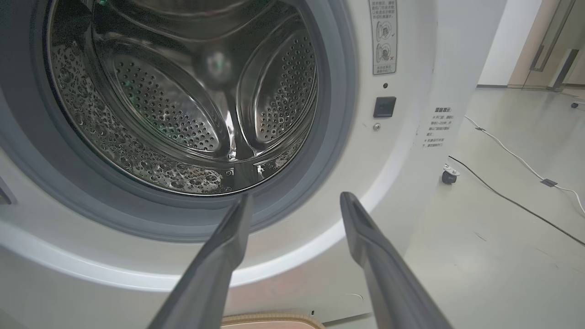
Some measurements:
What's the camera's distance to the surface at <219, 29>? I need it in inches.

Roughly 17.0 inches

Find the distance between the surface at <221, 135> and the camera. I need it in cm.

Roughly 56.0 centimetres

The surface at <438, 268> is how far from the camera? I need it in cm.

Roughly 58.2 centimetres

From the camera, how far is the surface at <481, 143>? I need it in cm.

Roughly 127.2 centimetres

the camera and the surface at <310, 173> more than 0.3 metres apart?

No

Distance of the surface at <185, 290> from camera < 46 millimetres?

No

